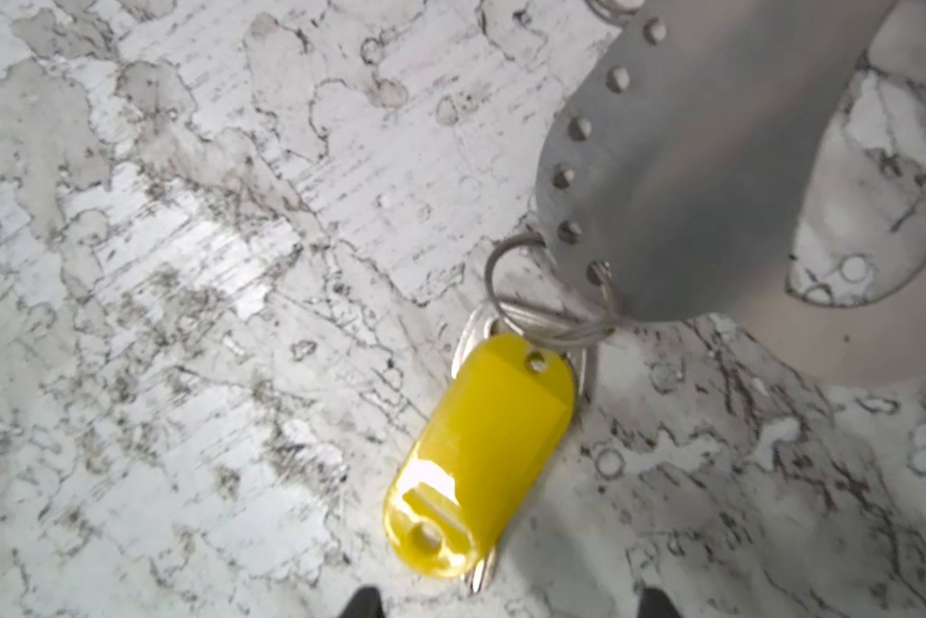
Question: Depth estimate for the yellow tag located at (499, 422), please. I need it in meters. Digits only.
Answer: 0.115

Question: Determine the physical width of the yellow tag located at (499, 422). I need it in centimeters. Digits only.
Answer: 2.1

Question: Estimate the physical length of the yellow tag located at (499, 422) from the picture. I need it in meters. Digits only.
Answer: 0.045

